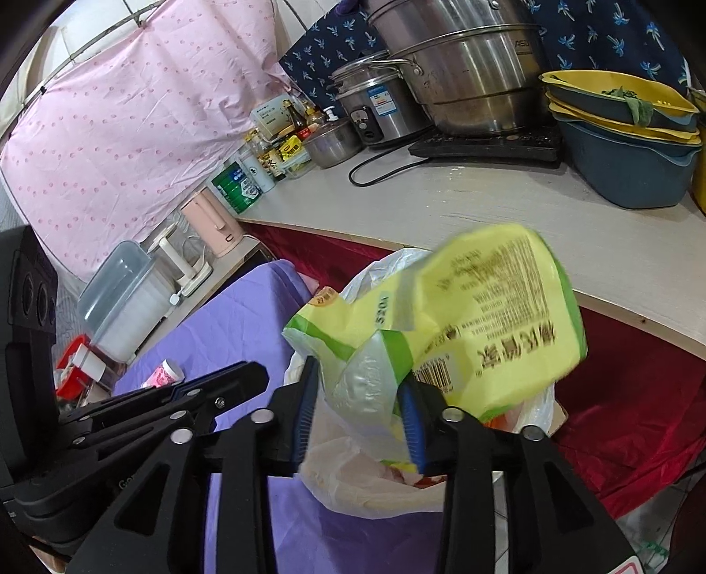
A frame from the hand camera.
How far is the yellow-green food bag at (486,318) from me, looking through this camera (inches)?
4.6 in

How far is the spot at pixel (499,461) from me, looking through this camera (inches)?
2.4 in

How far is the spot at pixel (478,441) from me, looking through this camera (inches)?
2.5 in

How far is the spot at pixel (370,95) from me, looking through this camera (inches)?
20.5 in

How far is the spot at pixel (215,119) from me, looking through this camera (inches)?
33.5 in

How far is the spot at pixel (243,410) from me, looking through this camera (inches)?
12.3 in

